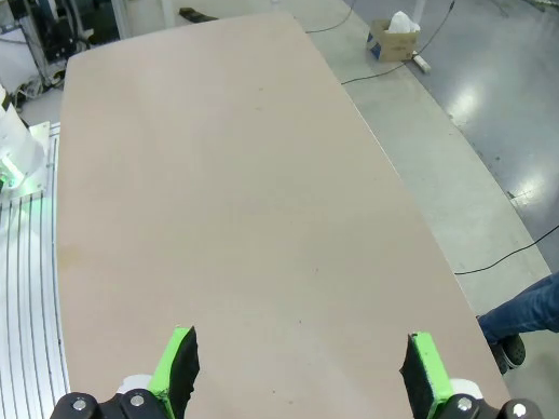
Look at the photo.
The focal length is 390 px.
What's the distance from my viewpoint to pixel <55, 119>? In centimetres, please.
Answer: 206 centimetres
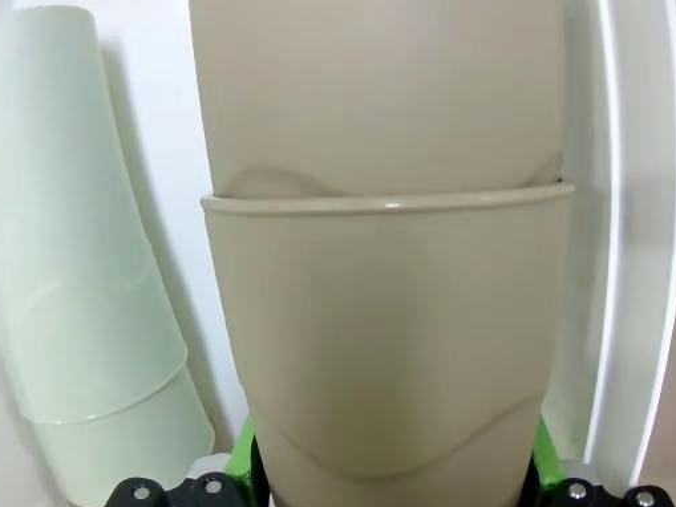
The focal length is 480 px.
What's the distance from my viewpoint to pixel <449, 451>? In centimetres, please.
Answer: 7 centimetres
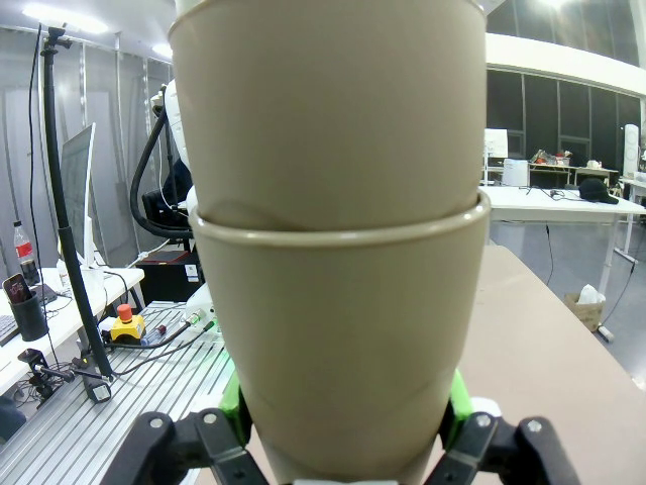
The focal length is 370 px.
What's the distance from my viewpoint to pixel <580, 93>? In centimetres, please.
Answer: 518 centimetres
